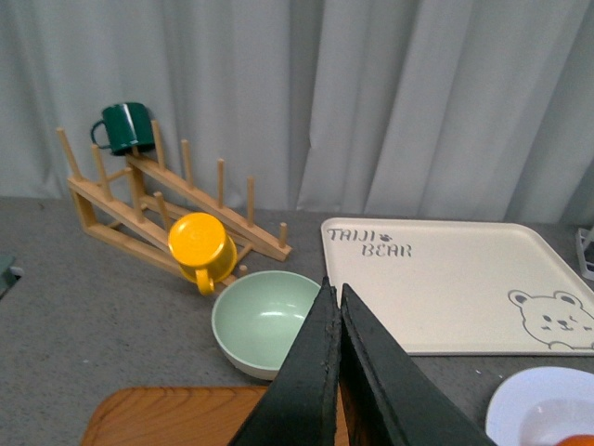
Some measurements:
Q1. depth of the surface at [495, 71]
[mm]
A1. 552 millimetres

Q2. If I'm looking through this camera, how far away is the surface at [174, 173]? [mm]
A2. 639 millimetres

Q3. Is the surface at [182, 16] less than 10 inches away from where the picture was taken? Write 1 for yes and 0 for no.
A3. 0

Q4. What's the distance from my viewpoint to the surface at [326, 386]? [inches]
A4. 2.6 inches

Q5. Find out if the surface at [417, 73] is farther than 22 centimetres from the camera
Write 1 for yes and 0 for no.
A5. 1

